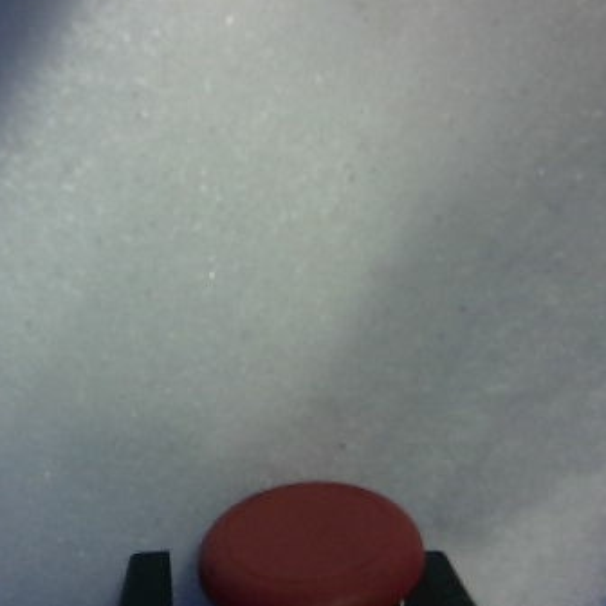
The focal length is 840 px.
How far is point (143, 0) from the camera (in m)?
0.138
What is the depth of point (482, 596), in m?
0.172
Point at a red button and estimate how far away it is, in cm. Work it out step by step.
Pixel: (307, 561)
Edge pixels: (201, 560), (422, 560)
Size in pixels = 422 − 201 = 221 px
Real size ≈ 3.7 cm
Depth = focal length × real size ÷ size in pixels = 840 × 3.7 ÷ 221 = 14.1 cm
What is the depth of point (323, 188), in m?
0.147
